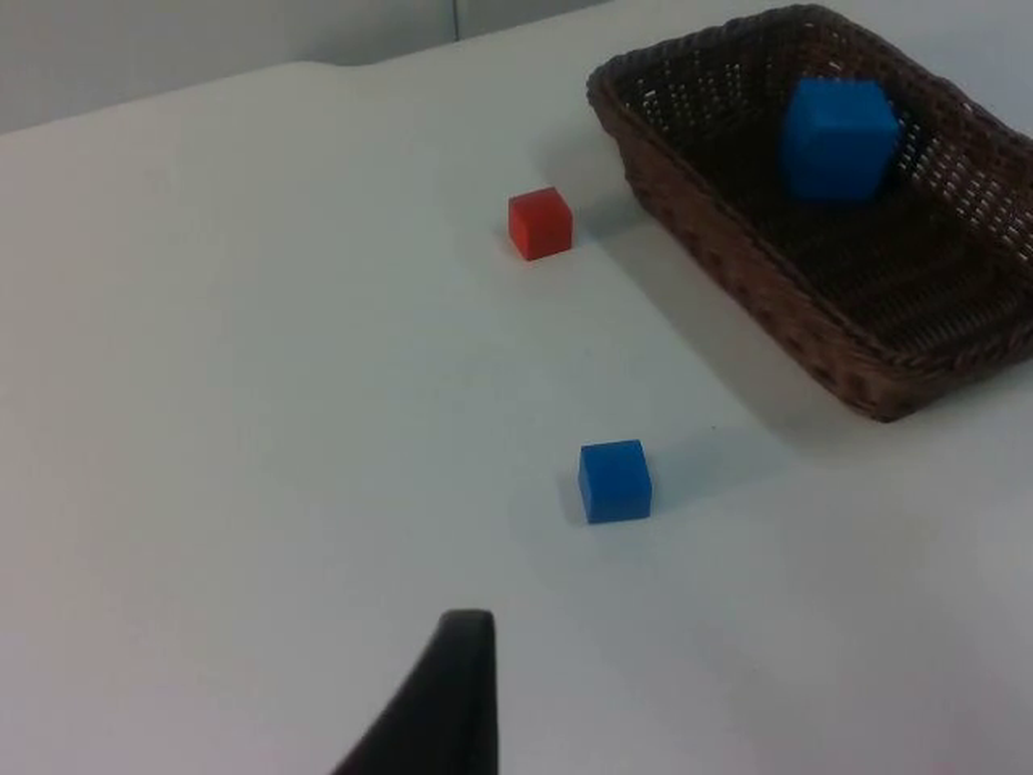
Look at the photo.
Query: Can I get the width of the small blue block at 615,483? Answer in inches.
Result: 1.3 inches
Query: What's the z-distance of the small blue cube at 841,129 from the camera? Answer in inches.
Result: 21.8 inches
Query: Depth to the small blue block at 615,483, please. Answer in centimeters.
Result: 44.7 centimeters
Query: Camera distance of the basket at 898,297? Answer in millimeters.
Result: 543 millimeters
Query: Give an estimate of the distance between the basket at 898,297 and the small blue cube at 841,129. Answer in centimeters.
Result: 9.9 centimeters
